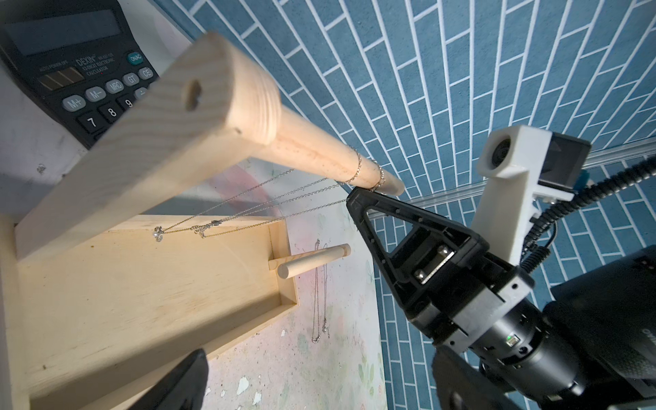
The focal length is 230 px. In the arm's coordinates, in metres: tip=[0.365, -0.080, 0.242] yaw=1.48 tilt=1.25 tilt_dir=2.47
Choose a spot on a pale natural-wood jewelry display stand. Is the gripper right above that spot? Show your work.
Pale natural-wood jewelry display stand: pixel (114, 301)
Going straight down, the gripper lands at: (98, 344)
Gap right in the picture ~ 0.001 m
Gap up in the picture ~ 0.034 m
Picture right, in the arm's axes = (cos(yaw), sin(yaw)) = (cos(1.48), sin(1.48)) = (0.091, 0.996)
Picture up, in the arm's axes = (-sin(yaw), cos(yaw)) = (-0.996, 0.091)
Move = gap right * picture right + gap up * picture up = 0.001 * (0.091, 0.996) + 0.034 * (-0.996, 0.091) = (-0.034, 0.004) m
Goal = tip + move = (0.365, -0.080) + (-0.034, 0.004) = (0.331, -0.076) m
Distance to move = sqrt((-0.034)**2 + 0.004**2) = 0.034 m
Lined up (within 0.02 m)? 0.034 >= 0.02, so no
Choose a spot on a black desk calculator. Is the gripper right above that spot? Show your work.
Black desk calculator: pixel (76, 62)
Going straight down, the gripper lands at: (98, 344)
Gap right in the picture ~ -0.094 m
Gap up in the picture ~ 0.216 m
Picture right, in the arm's axes = (cos(yaw), sin(yaw)) = (cos(1.48), sin(1.48)) = (0.091, 0.996)
Picture up, in the arm's axes = (-sin(yaw), cos(yaw)) = (-0.996, 0.091)
Move = gap right * picture right + gap up * picture up = -0.094 * (0.091, 0.996) + 0.216 * (-0.996, 0.091) = (-0.224, -0.074) m
Goal = tip + move = (0.365, -0.080) + (-0.224, -0.074) = (0.141, -0.154) m
Distance to move = sqrt((-0.224)**2 + (-0.074)**2) = 0.236 m
Lined up (within 0.02 m)? 0.236 >= 0.02, so no
